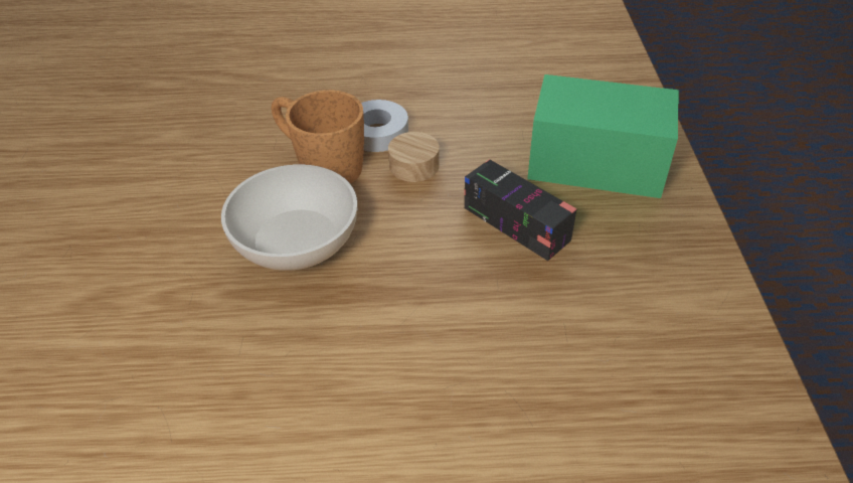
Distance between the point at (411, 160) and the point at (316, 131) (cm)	10.7 centimetres
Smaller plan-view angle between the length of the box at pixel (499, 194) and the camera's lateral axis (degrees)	44°
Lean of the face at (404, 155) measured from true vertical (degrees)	90°
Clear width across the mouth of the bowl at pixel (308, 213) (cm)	11.2 centimetres
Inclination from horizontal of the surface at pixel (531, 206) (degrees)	0°
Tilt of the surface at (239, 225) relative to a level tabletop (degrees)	57°
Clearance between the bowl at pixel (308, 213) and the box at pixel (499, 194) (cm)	10.3 centimetres
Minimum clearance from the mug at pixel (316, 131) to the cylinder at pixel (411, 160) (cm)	2.4 centimetres
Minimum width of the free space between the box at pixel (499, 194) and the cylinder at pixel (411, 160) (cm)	5.5 centimetres
